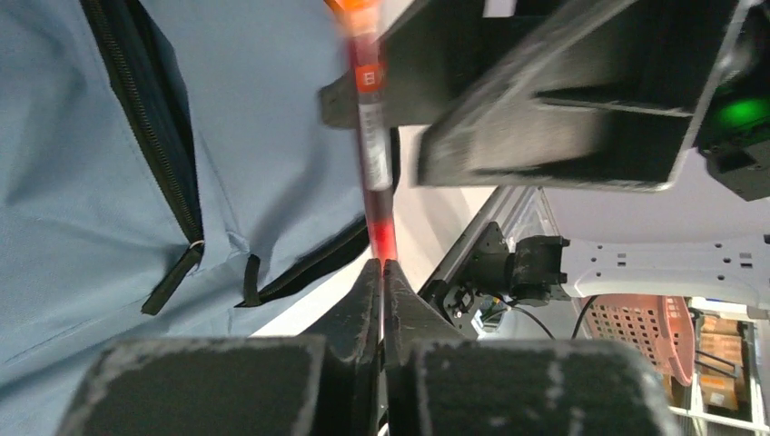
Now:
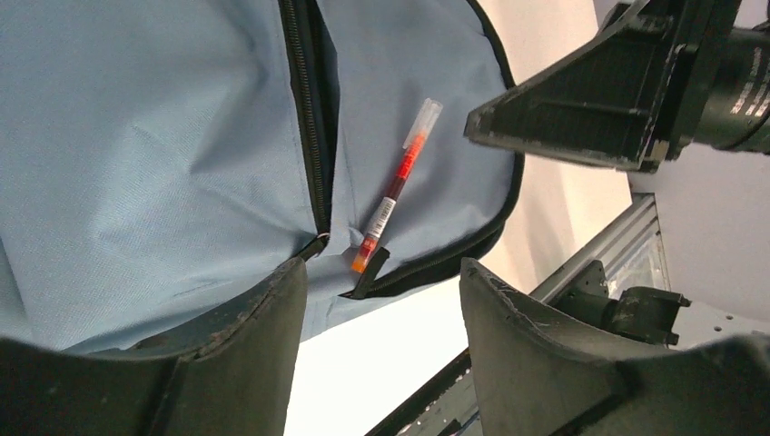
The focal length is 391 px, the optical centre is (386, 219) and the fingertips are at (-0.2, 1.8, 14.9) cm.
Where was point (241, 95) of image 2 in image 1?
[51, 107]
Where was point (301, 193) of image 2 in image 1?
[157, 203]
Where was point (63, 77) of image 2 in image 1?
out of view
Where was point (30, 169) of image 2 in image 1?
out of view
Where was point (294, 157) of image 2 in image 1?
[137, 166]
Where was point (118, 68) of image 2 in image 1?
out of view
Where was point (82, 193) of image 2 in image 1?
out of view
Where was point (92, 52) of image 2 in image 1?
out of view
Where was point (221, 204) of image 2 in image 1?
[59, 233]
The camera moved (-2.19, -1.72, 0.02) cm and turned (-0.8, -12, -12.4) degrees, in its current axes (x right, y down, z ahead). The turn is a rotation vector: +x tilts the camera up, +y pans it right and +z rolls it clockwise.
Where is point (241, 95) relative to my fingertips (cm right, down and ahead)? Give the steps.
Same point in image 1: (51, 107)
Lens distortion: small
Without the rotation = (51, 107) rotated by (0.8, 12, 12.4) degrees = (198, 63)
Shift in x = 198 − 241 = -43 px
Pixels from centre = 198 − 386 = -188 px
Depth = (focal length × move right − pixels from centre × move ahead) ÷ shift = (391 × (-2.19) − (-188) × 0.02) ÷ (-43) = (-856.29 − (-3.76)) ÷ (-43) = -852.53 ÷ (-43) = 19.8 cm
Right of the camera = (x − centre x) × depth ÷ focal length = (241 − 386) × 19.8 ÷ 391 = -7.3 cm
Down from the camera = (y − centre y) × depth ÷ focal length = (95 − 219) × 19.8 ÷ 391 = -6.3 cm
Offset = (right, down, depth) − fingertips = (-7.3, -6.3, 19.8) − (-0.2, 1.8, 14.9) = (-7.1, -8.1, 4.9) cm
Between the fingers? no
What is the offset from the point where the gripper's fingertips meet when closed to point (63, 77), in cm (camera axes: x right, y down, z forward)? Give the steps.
Same point in image 1: out of view, so can't triangulate
Depth ≈ 16.9 cm
Right of the camera ≈ -14.2 cm
Down from the camera ≈ -6.2 cm
Offset = (right, down, depth) − fingertips = (-14.2, -6.2, 16.9) − (-0.2, 1.8, 14.9) = (-14.0, -8.0, 2.0) cm
Between the fingers? no
